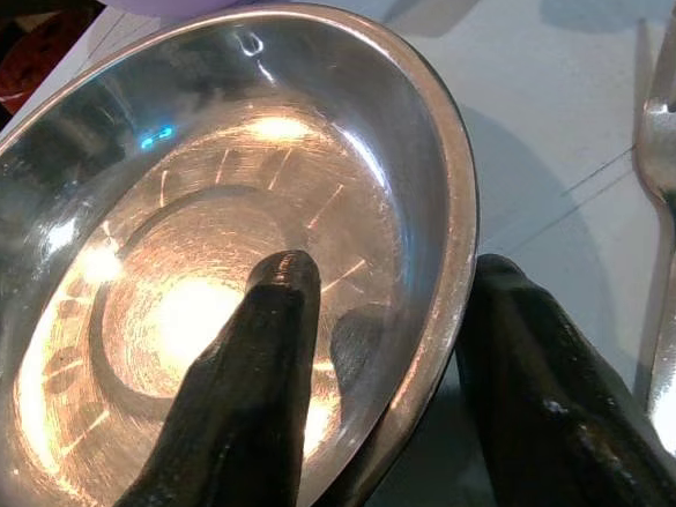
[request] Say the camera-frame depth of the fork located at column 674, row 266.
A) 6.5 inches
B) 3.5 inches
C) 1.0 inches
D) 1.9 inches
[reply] B)
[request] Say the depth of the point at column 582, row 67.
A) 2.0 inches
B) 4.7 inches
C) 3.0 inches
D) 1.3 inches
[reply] B)
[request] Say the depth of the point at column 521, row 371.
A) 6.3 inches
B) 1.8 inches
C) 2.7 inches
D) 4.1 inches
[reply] C)
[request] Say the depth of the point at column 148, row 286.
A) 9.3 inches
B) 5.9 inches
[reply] B)
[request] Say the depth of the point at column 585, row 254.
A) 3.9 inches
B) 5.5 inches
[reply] A)
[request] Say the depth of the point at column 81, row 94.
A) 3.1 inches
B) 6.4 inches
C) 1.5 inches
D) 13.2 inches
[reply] B)
